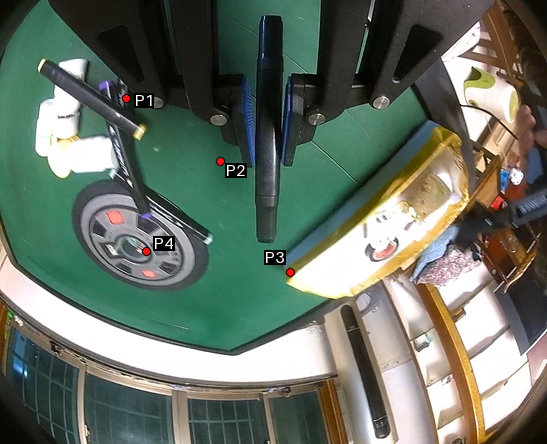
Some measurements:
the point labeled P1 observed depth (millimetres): 131
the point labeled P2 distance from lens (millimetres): 202
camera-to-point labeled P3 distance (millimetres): 275
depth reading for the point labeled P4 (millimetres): 265
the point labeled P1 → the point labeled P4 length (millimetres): 215
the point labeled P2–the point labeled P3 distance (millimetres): 169
